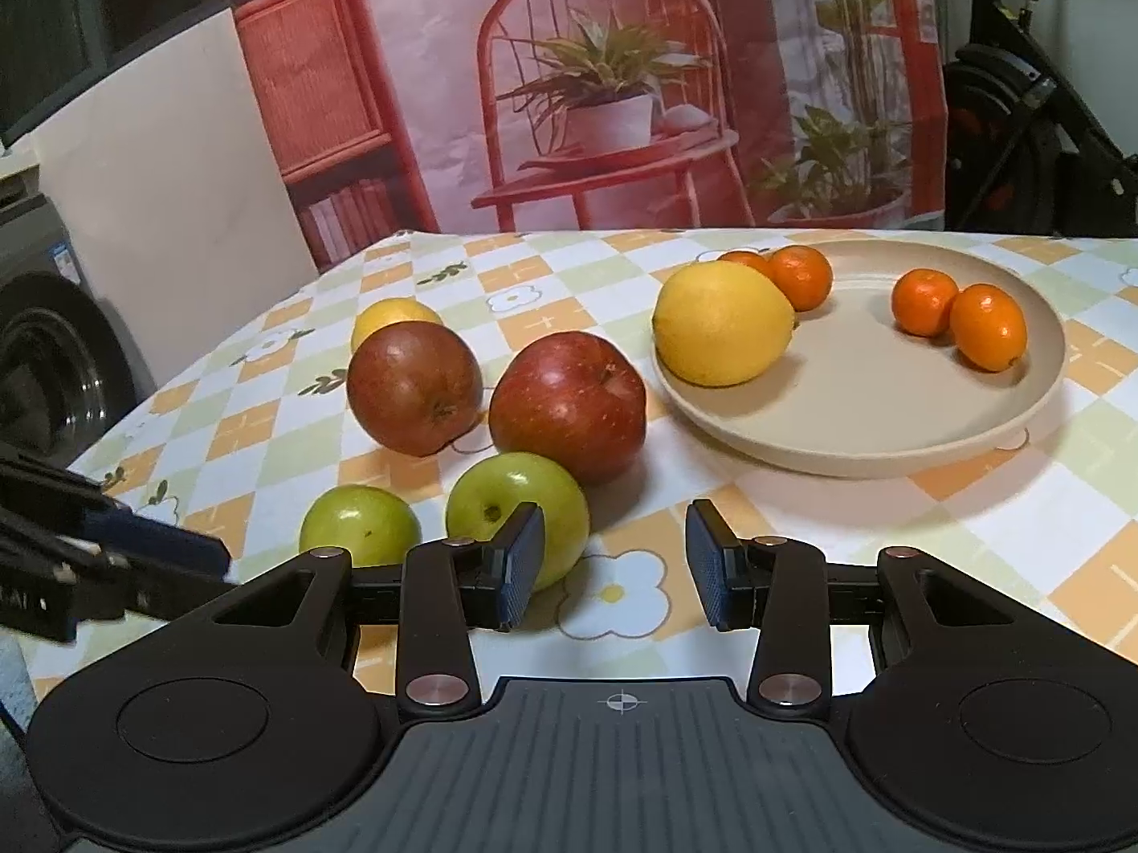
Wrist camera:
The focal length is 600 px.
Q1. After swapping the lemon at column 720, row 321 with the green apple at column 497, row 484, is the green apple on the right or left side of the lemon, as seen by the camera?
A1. right

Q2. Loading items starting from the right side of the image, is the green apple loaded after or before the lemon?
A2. after

